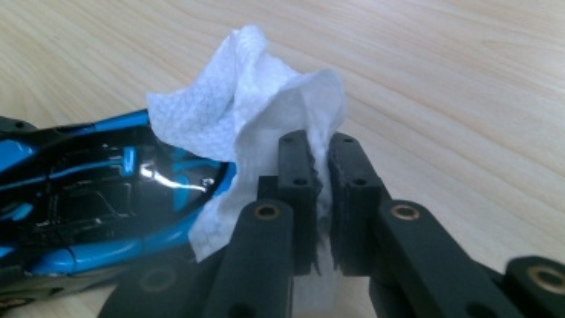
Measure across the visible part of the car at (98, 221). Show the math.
Real span ≈ 6.1 cm
Edge pixels: (98, 123), (98, 282)
Span in the image = 282 - 123 = 159 px
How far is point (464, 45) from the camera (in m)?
0.166
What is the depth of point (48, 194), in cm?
11.4
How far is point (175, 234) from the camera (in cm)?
10.7
